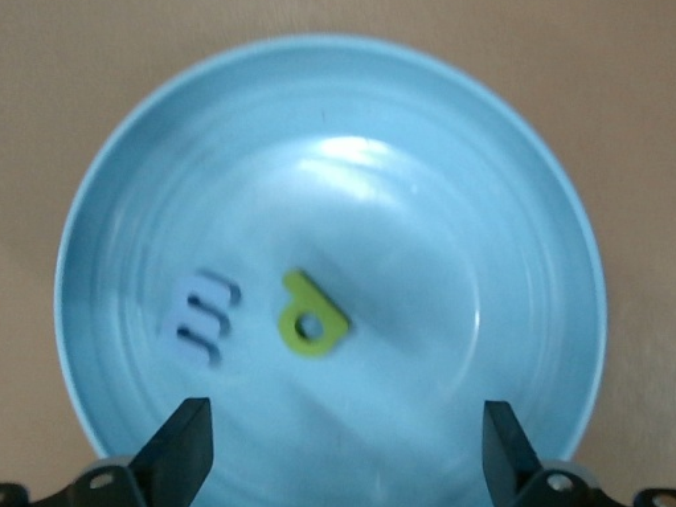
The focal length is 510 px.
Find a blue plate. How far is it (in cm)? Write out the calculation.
Pixel: (340, 162)
Edge pixels: (56, 293), (603, 293)
Span in the image = 603 - 56 = 547 px
Real span ≈ 19.6 cm
Distance = focal length × real span / span in the image = 510 × 19.6 / 547 = 18.3 cm
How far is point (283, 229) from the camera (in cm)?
20.2
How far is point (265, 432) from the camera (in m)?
0.210
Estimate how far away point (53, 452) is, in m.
0.224
